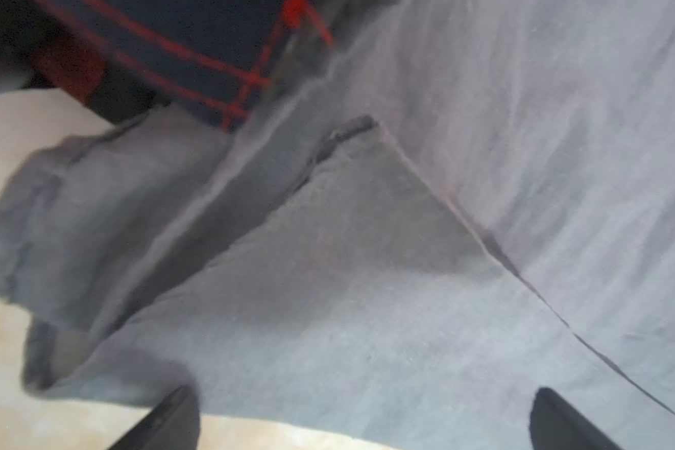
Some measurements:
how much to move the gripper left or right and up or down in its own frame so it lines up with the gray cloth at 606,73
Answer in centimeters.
right 8.9 cm / up 7.5 cm
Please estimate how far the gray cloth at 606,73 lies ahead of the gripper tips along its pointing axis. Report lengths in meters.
0.067 m
